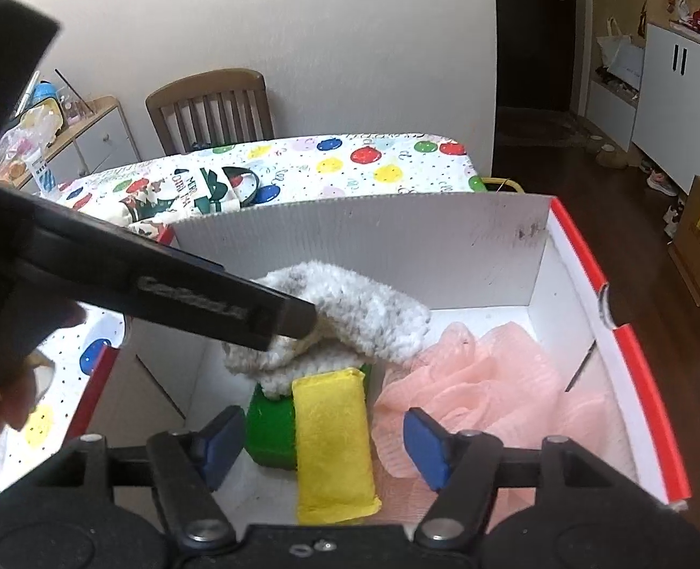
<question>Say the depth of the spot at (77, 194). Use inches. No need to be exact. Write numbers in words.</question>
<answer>twenty-five inches</answer>
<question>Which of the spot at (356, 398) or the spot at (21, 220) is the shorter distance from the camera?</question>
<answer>the spot at (21, 220)</answer>
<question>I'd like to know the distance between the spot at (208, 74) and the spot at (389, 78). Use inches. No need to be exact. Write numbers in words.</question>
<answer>twenty-three inches</answer>
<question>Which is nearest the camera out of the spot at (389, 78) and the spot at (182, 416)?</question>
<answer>the spot at (182, 416)</answer>
